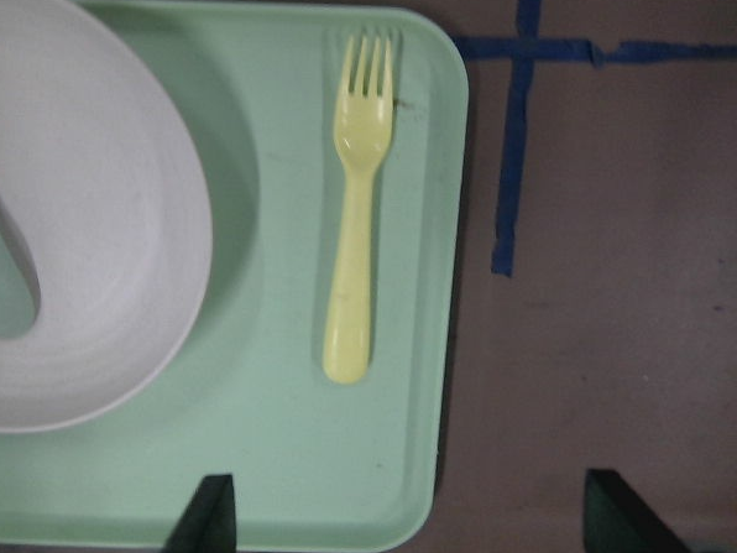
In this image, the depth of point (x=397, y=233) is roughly 268 mm.
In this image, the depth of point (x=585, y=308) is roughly 279 mm.
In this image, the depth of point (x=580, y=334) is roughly 282 mm.
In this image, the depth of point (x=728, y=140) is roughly 261 mm.
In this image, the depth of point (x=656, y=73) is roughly 253 mm.
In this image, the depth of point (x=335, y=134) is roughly 253 mm.
